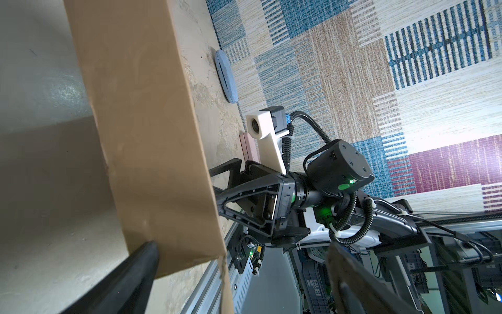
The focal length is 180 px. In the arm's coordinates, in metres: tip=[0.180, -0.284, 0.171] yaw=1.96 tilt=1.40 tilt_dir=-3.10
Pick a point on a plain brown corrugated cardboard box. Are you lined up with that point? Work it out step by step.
Plain brown corrugated cardboard box: at (123, 32)
Going straight down, the gripper lands at: (71, 277)
Gap right in the picture ≈ -0.093 m (as if seen from straight overhead; perspective puts the point's pixel right of the landing spot)
Gap up in the picture ≈ 0.080 m
Picture right, in the arm's axes = (cos(yaw), sin(yaw)) = (cos(1.96), sin(1.96)) = (-0.379, 0.925)
Picture up, in the arm's axes = (-sin(yaw), cos(yaw)) = (-0.925, -0.379)
Move = gap right · picture right + gap up · picture up = -0.093 · (-0.379, 0.925) + 0.080 · (-0.925, -0.379) = (-0.039, -0.116) m
Target = tip + move = (0.180, -0.284) + (-0.039, -0.116) = (0.141, -0.400) m
Distance to move = √((-0.039)² + (-0.116)²) = 0.122 m
Lined up (within 0.02 m)? 0.122 ≥ 0.02, so no
